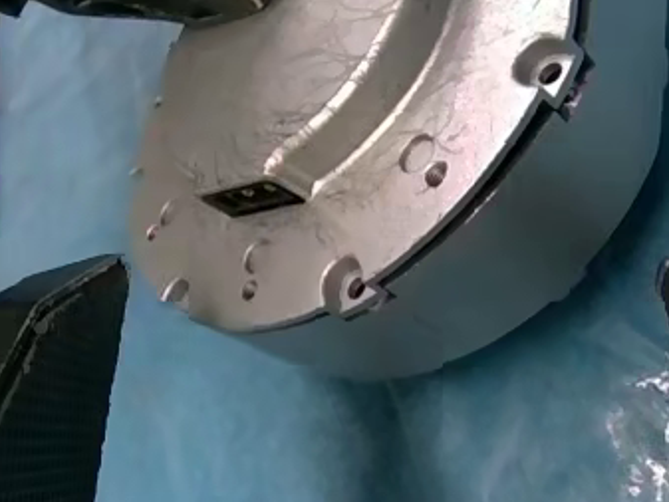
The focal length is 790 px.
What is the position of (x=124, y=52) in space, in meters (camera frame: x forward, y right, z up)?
(0.247, -0.068, 0.064)

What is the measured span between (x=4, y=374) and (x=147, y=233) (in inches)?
2.39

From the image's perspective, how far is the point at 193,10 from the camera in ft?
0.408

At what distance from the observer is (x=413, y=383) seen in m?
0.131

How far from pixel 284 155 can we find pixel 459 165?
0.025m

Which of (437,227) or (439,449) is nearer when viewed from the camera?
(437,227)

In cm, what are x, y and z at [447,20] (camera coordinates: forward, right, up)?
(10.2, 1.5, 3.0)

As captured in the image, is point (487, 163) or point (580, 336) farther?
point (580, 336)

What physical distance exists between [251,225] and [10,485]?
0.055 meters

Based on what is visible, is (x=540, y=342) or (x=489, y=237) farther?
(x=540, y=342)

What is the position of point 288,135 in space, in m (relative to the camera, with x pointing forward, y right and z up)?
(0.103, -0.006, 0.015)

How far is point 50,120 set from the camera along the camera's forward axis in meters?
0.271

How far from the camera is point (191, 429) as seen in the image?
6.44 inches

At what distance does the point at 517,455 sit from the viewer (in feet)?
0.380

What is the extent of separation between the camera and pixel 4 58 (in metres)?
0.332

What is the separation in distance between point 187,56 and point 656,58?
0.074m

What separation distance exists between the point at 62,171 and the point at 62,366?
188mm

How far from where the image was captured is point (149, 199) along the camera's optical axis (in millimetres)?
130

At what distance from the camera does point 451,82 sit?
0.098 meters

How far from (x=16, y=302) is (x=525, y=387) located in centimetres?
7.4

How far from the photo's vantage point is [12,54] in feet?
1.070
